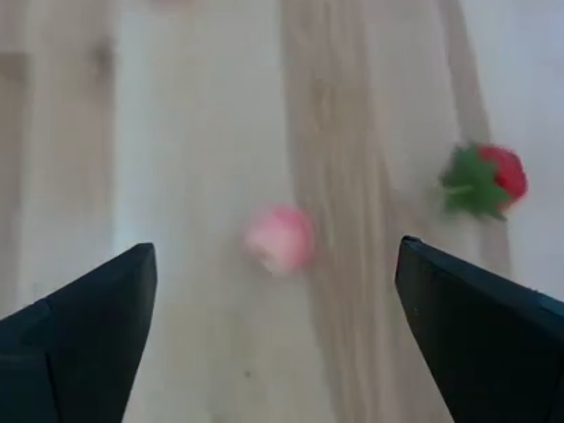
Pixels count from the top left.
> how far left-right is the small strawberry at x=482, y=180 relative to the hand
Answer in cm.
Just about 10.2 centimeters right.
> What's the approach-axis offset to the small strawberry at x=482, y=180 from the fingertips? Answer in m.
Still 0.090 meters.
